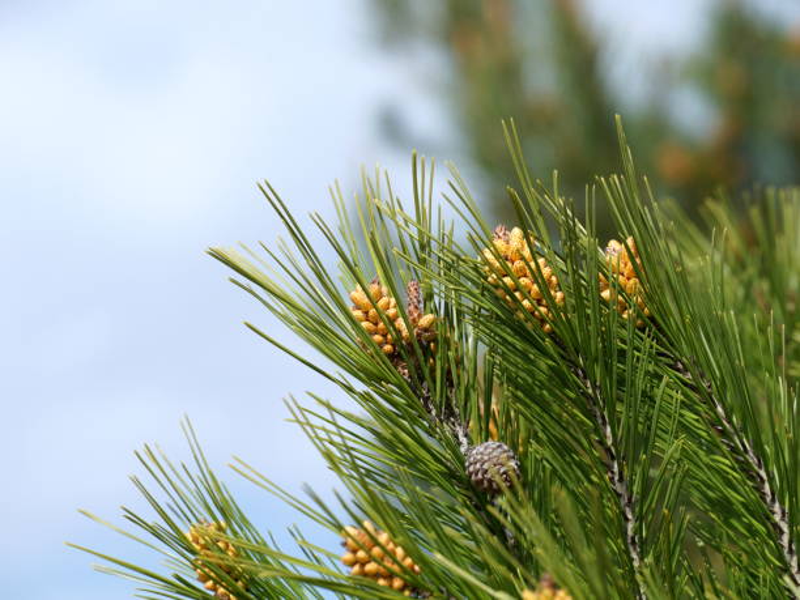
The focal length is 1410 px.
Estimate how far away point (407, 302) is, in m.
0.58
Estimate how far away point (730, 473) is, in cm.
57.7
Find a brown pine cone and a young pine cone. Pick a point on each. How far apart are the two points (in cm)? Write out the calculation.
Brown pine cone: pixel (492, 467), depth ≈ 50.2 cm
Young pine cone: pixel (523, 273), depth ≈ 55.3 cm
Offset across the image ≈ 7.1 cm
Depth offset = 55.3 − 50.2 = 5.1 cm
Straight-line distance = √(offset across the image² + depth offset²) = √(7.1² + 5.1²) = 8.7 cm
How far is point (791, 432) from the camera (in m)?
0.56
